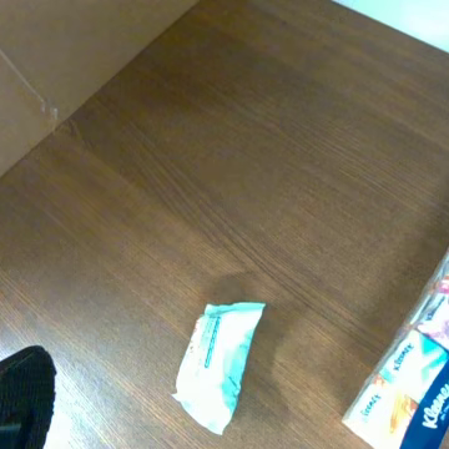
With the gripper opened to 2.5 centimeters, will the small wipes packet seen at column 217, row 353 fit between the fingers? nope
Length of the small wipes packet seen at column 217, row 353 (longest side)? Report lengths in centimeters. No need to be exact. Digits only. 11
